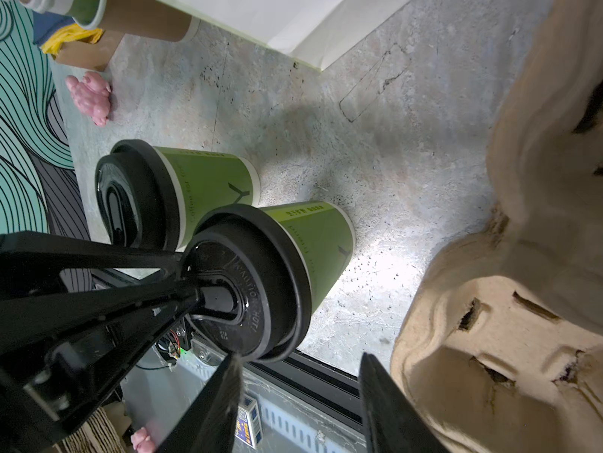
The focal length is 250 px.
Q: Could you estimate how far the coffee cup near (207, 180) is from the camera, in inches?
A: ~8.1 inches
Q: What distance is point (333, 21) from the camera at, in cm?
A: ~15.0 centimetres
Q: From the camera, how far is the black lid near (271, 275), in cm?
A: ~12.1 centimetres
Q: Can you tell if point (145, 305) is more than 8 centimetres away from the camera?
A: yep
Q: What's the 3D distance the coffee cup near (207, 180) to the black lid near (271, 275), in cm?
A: ~11.9 centimetres
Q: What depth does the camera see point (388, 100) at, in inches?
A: ~7.2 inches
